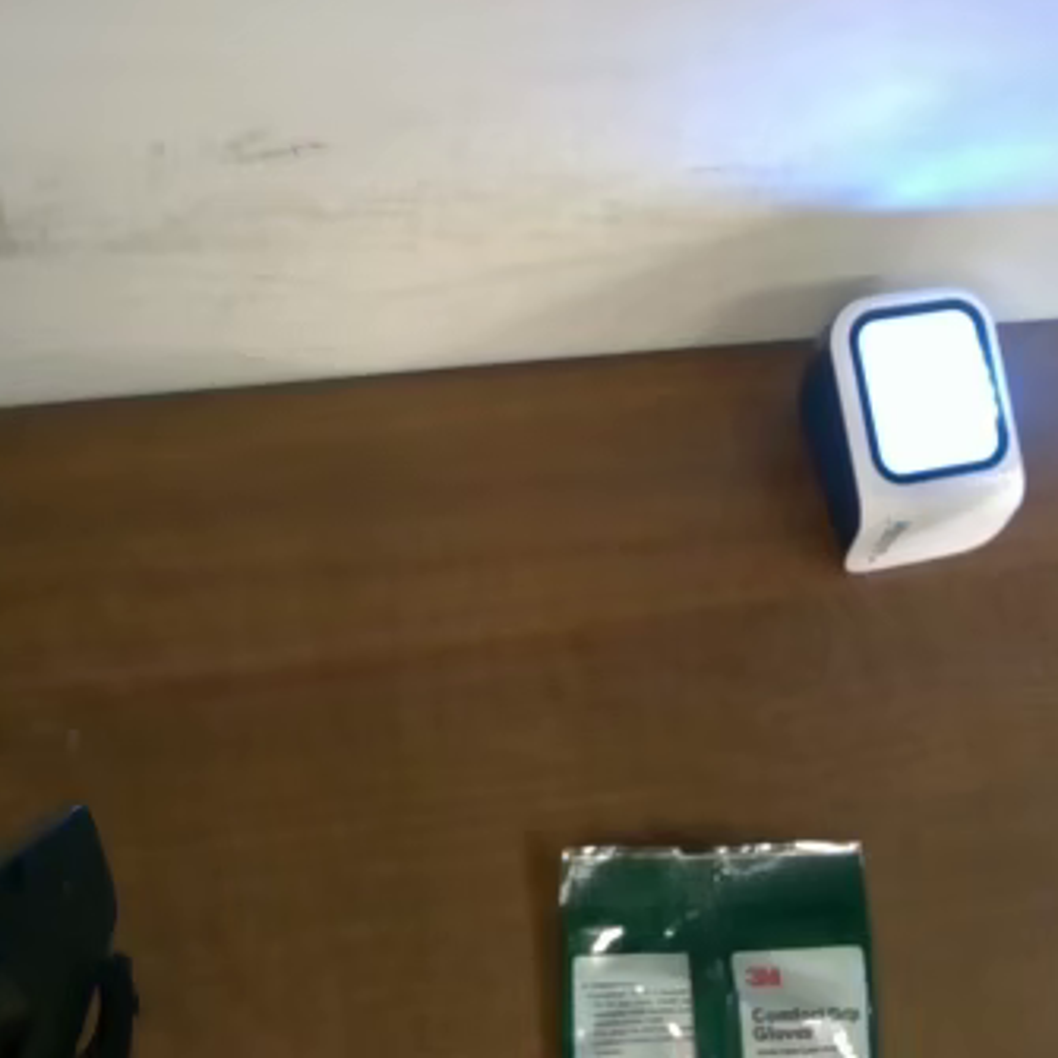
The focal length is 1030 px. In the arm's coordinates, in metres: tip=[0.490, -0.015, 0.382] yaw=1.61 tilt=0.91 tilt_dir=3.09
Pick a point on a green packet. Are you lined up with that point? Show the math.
Green packet: pixel (715, 936)
Spot straight below the gripper: (512, 956)
Offset right in the image ~ 0.088 m
Offset up in the image ~ 0.010 m
Image right, in the arm's axes = (cos(yaw), sin(yaw)) = (cos(1.61), sin(1.61)) = (-0.039, 0.999)
Image up, in the arm's axes = (-sin(yaw), cos(yaw)) = (-0.999, -0.039)
Move = offset right * image right + offset up * image up = 0.088 * (-0.039, 0.999) + 0.010 * (-0.999, -0.039) = (-0.013, 0.088) m
Goal = tip + move = (0.490, -0.015) + (-0.013, 0.088) = (0.477, 0.073) m
Length of the move = sqrt((-0.013)**2 + 0.088**2) = 0.089 m
Lined up (within 0.02 m)? 0.089 >= 0.02, so no
